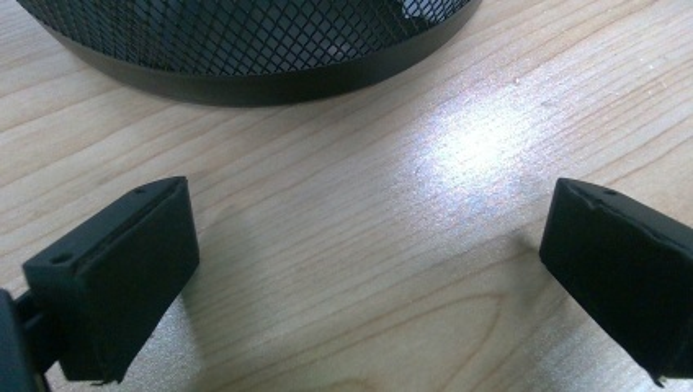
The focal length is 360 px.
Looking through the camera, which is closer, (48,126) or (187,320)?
(187,320)

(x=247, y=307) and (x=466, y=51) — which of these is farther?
(x=466, y=51)

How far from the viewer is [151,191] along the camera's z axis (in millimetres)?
75

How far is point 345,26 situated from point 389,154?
3.8 cm

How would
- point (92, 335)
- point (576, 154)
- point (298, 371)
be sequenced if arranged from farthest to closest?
1. point (576, 154)
2. point (298, 371)
3. point (92, 335)

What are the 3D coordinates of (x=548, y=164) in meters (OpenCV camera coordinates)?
(0.060, -0.010, 0.106)

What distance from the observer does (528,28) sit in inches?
4.95

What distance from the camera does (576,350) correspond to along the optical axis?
87 millimetres

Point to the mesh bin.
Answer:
[245, 41]

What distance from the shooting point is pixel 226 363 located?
0.086 meters

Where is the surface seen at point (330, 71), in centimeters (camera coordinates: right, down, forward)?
(-0.5, -3.6, 10.3)

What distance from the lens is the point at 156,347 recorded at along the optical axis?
8.6cm

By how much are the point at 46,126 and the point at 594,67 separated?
7.06 inches

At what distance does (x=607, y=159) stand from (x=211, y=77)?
11.9 cm

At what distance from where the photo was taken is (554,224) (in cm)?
7.8

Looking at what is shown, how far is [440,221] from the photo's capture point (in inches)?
3.90

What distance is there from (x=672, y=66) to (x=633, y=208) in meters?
0.092

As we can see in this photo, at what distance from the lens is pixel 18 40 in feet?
0.402
